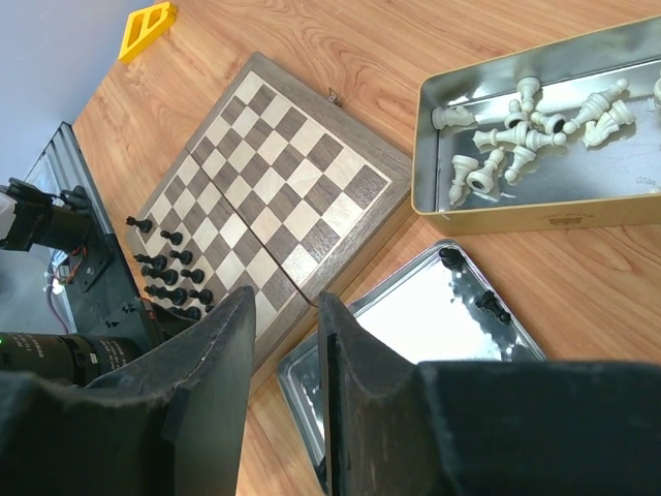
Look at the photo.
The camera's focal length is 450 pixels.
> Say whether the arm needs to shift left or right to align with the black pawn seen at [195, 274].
left
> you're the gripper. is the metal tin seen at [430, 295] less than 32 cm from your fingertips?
Yep
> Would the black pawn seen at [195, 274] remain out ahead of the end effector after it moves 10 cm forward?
Yep
